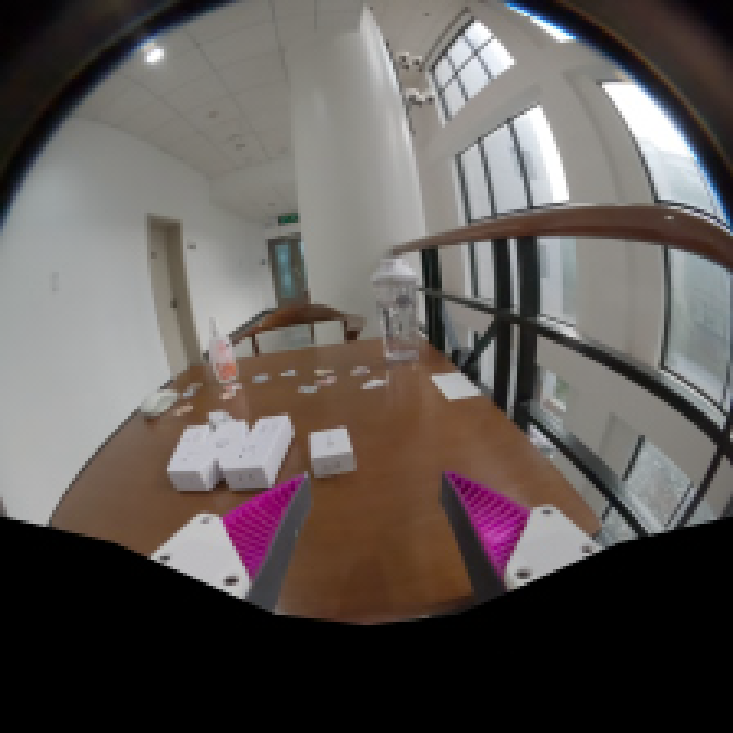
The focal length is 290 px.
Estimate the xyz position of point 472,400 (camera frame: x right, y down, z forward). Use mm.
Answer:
(158, 52, 407)

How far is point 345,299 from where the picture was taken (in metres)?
1.671

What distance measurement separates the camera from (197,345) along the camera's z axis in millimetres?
3441

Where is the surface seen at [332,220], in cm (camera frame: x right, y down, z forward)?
(-20.9, -86.5, 155.0)

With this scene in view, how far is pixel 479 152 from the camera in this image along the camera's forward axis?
14.344ft

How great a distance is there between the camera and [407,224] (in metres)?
1.574

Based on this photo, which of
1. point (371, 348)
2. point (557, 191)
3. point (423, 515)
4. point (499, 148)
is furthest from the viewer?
point (499, 148)

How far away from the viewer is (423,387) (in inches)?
18.50

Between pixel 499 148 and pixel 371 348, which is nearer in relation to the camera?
pixel 371 348

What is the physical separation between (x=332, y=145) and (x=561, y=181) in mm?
3556

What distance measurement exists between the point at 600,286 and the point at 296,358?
3012 millimetres

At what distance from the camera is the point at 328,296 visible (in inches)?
67.64

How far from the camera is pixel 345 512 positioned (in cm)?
24.0

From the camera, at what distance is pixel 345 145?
1371mm

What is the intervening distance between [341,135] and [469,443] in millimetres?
1868

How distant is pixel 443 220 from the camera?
20.074ft

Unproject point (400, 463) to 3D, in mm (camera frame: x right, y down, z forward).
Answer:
(37, 106, 300)

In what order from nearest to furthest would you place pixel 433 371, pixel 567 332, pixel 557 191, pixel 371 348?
pixel 567 332 → pixel 433 371 → pixel 371 348 → pixel 557 191

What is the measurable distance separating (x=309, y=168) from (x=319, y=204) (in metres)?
0.299

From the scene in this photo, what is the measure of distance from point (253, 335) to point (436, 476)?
1199mm

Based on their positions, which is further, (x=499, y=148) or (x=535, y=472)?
(x=499, y=148)

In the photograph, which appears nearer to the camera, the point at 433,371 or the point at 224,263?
the point at 433,371

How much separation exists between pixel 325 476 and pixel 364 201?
1.597 m
